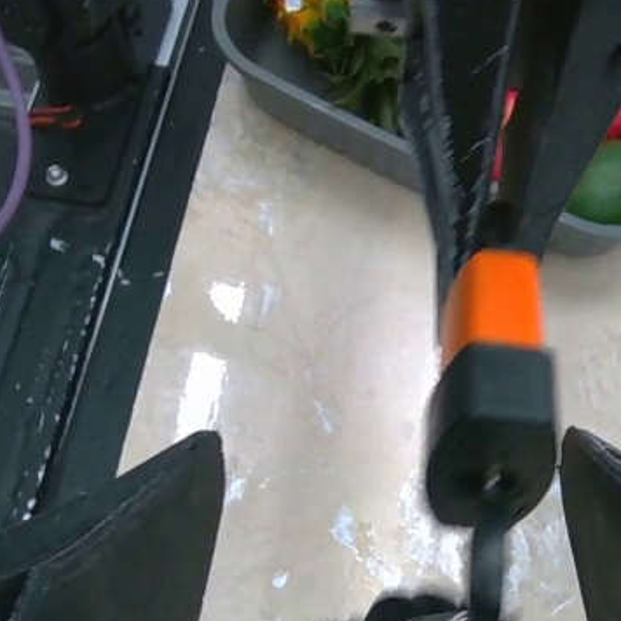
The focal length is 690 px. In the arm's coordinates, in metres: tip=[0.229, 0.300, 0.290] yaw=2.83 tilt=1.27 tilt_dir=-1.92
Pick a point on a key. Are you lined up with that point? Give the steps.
Key: at (487, 536)
Spot straight below the gripper: (341, 570)
Error right in the picture ≈ 0.015 m
Error up in the picture ≈ -0.023 m, after correcting for the viewing angle (in raw pixels, the point is above the landing spot)
Picture right, in the arm's axes = (cos(yaw), sin(yaw)) = (cos(2.83), sin(2.83)) = (-0.952, 0.307)
Picture up, in the arm's axes = (-sin(yaw), cos(yaw)) = (-0.307, -0.952)
Move = error right * picture right + error up * picture up = 0.015 * (-0.952, 0.307) + (-0.023) * (-0.307, -0.952) = (-0.007, 0.027) m
Target = tip + move = (0.229, 0.300) + (-0.007, 0.027) = (0.222, 0.327) m
Distance to move = sqrt((-0.007)^2 + 0.027^2) = 0.028 m
Lined up (within 0.02 m)? 0.028 >= 0.02, so no
